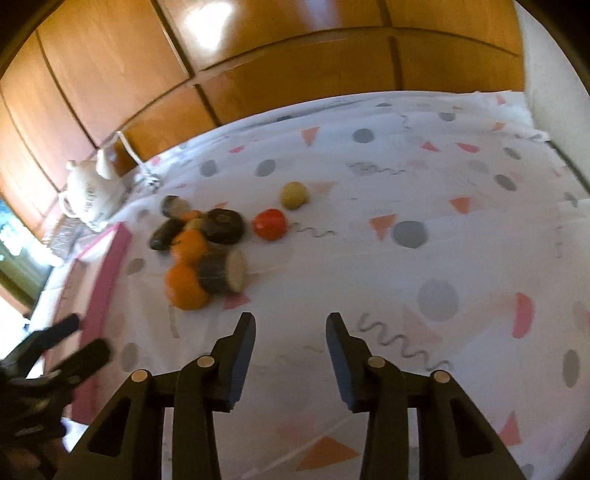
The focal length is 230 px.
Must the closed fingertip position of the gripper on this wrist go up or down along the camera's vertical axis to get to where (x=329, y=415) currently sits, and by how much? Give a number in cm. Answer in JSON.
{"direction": "down", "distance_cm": 5.3}

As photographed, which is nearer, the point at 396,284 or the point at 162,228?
the point at 396,284

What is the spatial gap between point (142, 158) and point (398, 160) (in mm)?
586

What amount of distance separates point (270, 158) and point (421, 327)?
0.273m

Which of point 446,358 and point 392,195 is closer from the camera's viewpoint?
point 446,358

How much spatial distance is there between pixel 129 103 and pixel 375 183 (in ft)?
1.821

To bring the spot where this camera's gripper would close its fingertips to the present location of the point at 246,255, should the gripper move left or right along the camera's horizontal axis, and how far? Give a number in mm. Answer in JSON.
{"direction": "left", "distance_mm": 40}

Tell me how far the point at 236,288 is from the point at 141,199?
30.8cm

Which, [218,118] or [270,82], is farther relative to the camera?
[218,118]

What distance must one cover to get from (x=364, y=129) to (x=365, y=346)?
278 mm

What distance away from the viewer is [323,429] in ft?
0.329

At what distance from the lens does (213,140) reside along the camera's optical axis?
1.347 feet

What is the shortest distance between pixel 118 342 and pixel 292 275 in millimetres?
201

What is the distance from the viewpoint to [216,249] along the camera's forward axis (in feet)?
0.682

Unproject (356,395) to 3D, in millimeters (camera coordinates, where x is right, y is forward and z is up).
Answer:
(22, 65, -47)

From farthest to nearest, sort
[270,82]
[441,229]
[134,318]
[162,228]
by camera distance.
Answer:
[270,82] → [162,228] → [134,318] → [441,229]

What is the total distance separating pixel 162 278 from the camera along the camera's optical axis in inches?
8.39

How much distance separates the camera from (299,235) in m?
0.198

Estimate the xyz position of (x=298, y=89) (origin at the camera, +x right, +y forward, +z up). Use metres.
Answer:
(0.016, 0.349, 0.321)

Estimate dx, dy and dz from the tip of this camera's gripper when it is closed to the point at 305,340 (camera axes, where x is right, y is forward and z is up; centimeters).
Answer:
(0.9, 1.0, -1.7)

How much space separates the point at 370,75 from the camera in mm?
307

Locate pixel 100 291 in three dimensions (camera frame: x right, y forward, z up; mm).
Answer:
(-242, 213, -43)

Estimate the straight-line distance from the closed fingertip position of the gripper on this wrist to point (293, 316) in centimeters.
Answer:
2.4

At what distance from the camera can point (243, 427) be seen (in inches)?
4.35

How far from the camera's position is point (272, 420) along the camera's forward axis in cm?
11.0

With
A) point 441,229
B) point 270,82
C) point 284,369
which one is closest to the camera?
point 284,369

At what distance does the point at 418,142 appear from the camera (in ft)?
0.760
